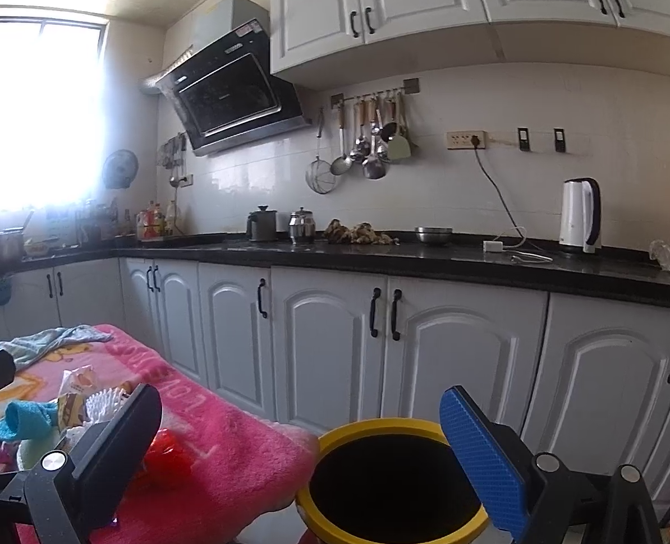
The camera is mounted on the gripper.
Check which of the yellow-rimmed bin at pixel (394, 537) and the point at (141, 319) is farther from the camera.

the point at (141, 319)

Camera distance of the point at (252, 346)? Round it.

116cm

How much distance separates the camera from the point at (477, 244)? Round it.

119cm

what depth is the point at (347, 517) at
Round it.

48cm

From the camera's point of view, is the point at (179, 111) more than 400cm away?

no

